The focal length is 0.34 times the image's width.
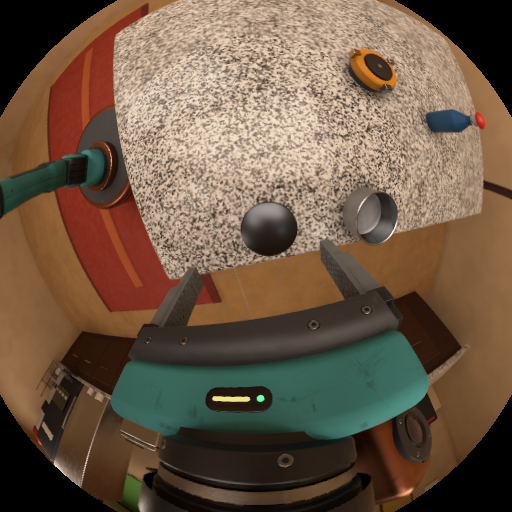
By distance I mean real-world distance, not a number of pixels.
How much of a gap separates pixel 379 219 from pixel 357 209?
0.416 feet

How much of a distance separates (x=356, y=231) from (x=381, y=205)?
125 mm

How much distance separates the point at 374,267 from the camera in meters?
1.302

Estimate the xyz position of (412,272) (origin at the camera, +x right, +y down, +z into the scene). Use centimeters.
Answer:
(165.7, 17.5, 132.9)

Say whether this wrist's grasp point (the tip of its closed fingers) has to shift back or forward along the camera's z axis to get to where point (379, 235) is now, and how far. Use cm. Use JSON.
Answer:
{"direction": "forward", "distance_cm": 17.9}

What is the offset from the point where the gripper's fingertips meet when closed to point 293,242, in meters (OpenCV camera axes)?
(0.082, -0.037, 0.231)

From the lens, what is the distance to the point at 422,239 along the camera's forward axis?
116.2 centimetres

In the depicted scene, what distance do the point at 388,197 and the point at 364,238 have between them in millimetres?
109

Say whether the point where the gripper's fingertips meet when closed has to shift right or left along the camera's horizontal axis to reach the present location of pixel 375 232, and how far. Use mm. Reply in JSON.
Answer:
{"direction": "right", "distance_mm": 283}

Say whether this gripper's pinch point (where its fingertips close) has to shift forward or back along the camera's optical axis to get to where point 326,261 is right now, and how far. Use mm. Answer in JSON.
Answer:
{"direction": "back", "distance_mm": 23}

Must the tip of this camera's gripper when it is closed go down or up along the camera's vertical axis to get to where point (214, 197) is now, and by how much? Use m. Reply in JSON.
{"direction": "up", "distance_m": 0.130}

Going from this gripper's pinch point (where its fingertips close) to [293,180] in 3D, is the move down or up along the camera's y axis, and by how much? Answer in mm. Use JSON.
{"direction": "up", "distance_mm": 161}

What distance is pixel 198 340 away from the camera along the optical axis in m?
0.060

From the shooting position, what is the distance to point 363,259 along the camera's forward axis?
1.268 meters

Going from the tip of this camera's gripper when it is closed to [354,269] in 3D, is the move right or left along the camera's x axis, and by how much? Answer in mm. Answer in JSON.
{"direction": "right", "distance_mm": 58}

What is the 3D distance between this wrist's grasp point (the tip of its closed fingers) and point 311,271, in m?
1.251

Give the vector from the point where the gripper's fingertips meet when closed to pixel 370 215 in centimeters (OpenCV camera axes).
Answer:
(27.2, -10.4, 19.8)

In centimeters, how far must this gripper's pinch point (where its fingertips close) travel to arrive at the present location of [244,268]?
117.0

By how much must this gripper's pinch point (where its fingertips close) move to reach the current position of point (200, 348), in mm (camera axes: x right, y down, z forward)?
(-22, 27, -96)

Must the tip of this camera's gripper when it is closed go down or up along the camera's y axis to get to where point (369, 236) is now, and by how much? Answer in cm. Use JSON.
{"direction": "up", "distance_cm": 5.3}
